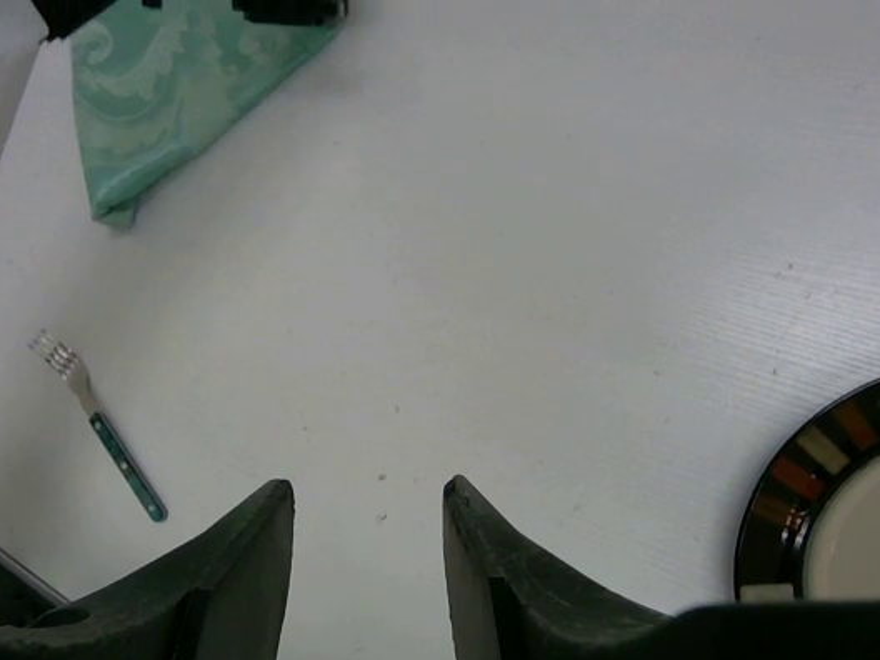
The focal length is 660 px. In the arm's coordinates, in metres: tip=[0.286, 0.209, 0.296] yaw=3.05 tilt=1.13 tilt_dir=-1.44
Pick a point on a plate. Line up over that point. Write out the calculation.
Plate: pixel (829, 532)
Where the gripper would land: (575, 522)
Offset right in the image ~ 0.125 m
Offset up in the image ~ -0.009 m
Image right, in the arm's axes = (cos(yaw), sin(yaw)) = (cos(3.05), sin(3.05)) = (-0.996, 0.091)
Image up, in the arm's axes = (-sin(yaw), cos(yaw)) = (-0.091, -0.996)
Move = offset right * image right + offset up * image up = 0.125 * (-0.996, 0.091) + (-0.009) * (-0.091, -0.996) = (-0.124, 0.020) m
New position = tip + move = (0.286, 0.209) + (-0.124, 0.020) = (0.162, 0.229) m
Distance to move = sqrt((-0.124)**2 + 0.020**2) = 0.126 m
Lined up already (within 0.02 m)? 0.126 >= 0.02, so no
